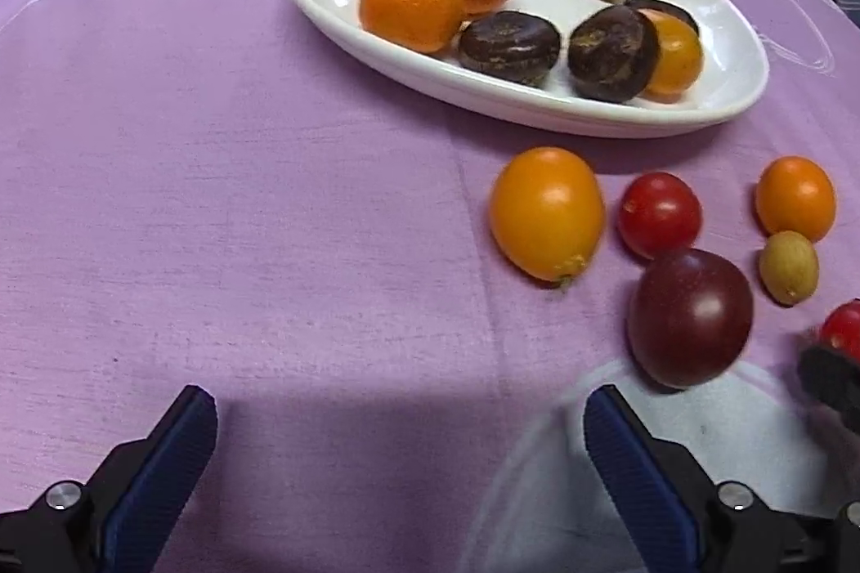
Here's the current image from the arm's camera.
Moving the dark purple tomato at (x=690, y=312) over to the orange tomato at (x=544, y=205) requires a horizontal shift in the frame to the left.
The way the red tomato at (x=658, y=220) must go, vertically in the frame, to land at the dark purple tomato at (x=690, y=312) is down.
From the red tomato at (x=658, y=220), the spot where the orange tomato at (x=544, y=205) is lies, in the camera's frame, 1.6 inches left, 0.1 inches up and 0.3 inches back.
